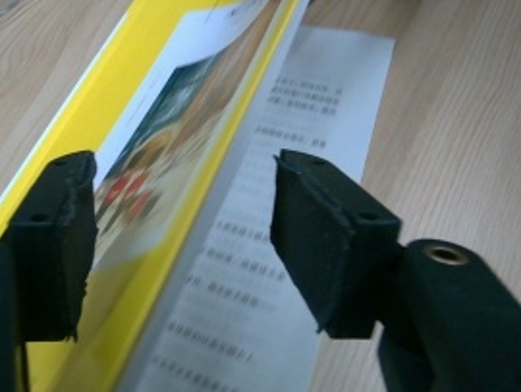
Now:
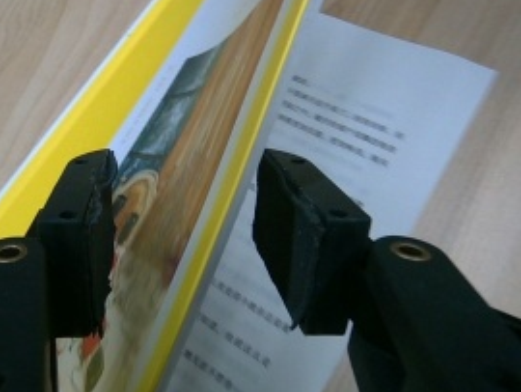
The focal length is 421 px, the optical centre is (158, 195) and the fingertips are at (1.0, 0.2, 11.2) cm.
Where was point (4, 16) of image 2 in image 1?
[8, 49]
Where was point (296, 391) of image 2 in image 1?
[293, 391]
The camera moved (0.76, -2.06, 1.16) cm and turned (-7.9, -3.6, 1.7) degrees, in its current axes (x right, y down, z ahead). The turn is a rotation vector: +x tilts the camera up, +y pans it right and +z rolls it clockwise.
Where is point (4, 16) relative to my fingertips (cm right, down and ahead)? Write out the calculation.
In image 1: (8, 49)
Lens distortion: small
Without the rotation = (8, 49) rotated by (7.9, 3.6, -1.7) degrees = (24, -11)
Shift in y = -11 - 16 = -27 px
Pixels from centre = -11 - 195 = -206 px
Depth = (focal length * move down - pixels from centre * move ahead) / shift = (421 * (-2.06) - (-206) * 1.16) / (-27) = (-867.26 - (-238.96)) / (-27) = -628.3 / (-27) = 23.3 cm
Right of the camera = (x - centre x) * depth / focal length = (4 - 158) * 23.3 / 421 = -8.5 cm
Down from the camera = (y - centre y) * depth / focal length = (16 - 195) * 23.3 / 421 = -9.9 cm
From the fingertips = (right, down, depth) - fingertips = (-8.5, -9.9, 23.3) - (1.0, 0.2, 11.2) = (-9.5, -10.1, 12.1) cm
Is that point where the fingertips would close? no
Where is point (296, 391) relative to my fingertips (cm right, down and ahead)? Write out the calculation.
In image 1: (293, 391)
Lens distortion: small
Without the rotation = (293, 391) rotated by (7.9, 3.6, -1.7) degrees = (320, 323)
Shift in y = 323 - 391 = -68 px
Pixels from centre = 323 - 195 = 128 px
Depth = (focal length * move down - pixels from centre * move ahead) / shift = (421 * (-2.06) - 128 * 1.16) / (-68) = (-867.26 - 148.48) / (-68) = -1015.74 / (-68) = 14.9 cm
Right of the camera = (x - centre x) * depth / focal length = (296 - 158) * 14.9 / 421 = 4.9 cm
Down from the camera = (y - centre y) * depth / focal length = (391 - 195) * 14.9 / 421 = 6.9 cm
From the fingertips = (right, down, depth) - fingertips = (4.9, 6.9, 14.9) - (1.0, 0.2, 11.2) = (3.9, 6.7, 3.7) cm
Is that point where the fingertips would close? no
